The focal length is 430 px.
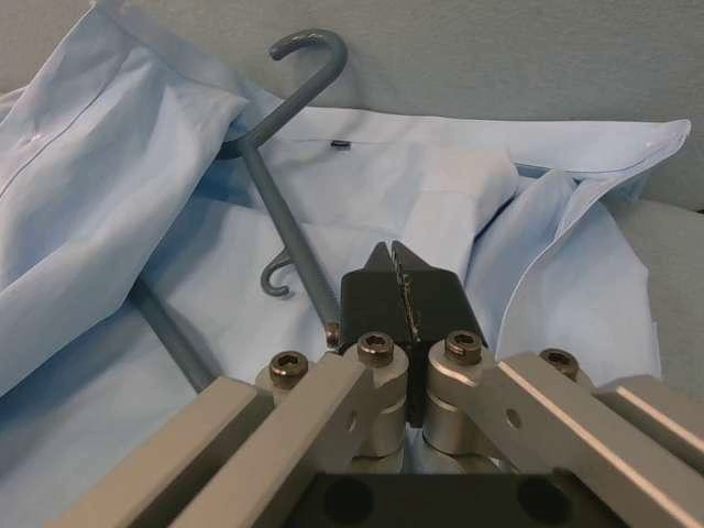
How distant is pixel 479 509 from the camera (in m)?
0.069

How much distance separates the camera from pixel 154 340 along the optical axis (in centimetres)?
21.0

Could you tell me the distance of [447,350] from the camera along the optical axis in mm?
126

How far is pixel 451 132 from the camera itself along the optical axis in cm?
28.1

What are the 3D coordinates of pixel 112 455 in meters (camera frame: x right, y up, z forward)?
(-0.098, -0.080, 0.178)

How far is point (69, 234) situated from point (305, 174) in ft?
0.461

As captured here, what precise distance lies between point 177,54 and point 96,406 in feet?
0.602

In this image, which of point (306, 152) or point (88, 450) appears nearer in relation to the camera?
point (88, 450)

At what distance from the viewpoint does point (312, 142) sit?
294 mm

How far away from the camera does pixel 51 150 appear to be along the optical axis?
0.598 ft

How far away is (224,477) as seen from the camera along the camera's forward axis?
7.2cm

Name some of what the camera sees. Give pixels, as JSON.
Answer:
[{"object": "dark grey hanger", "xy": [271, 209]}]

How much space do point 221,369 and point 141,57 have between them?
15.7 centimetres

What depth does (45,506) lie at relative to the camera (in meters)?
0.166

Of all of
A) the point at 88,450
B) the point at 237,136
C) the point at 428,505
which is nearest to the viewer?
the point at 428,505

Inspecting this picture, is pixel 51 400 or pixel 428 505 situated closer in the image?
pixel 428 505

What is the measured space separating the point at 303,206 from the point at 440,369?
16.9 centimetres

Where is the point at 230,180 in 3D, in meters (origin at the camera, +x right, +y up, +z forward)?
(-0.071, 0.052, 0.261)
